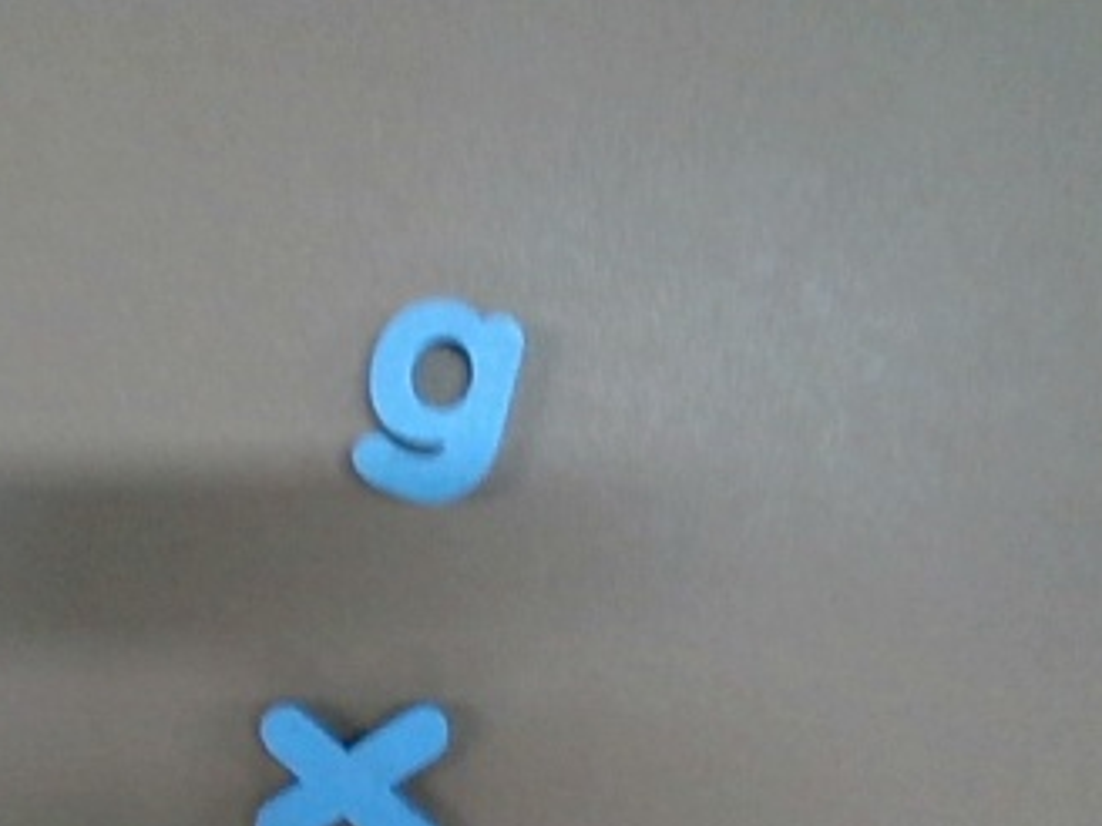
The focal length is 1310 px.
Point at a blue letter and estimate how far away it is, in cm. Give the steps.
Location: (435, 454)
Opposite edges: (411, 501), (461, 303)
Apparent size = sqrt((461 - 411)**2 + (501 - 303)**2) = 204 px
Real size ~ 3.3 cm
Depth = focal length * real size / apparent size = 1310 * 3.3 / 204 = 21.2 cm
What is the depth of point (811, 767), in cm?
22.3
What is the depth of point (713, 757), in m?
0.22
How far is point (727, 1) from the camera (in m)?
0.21
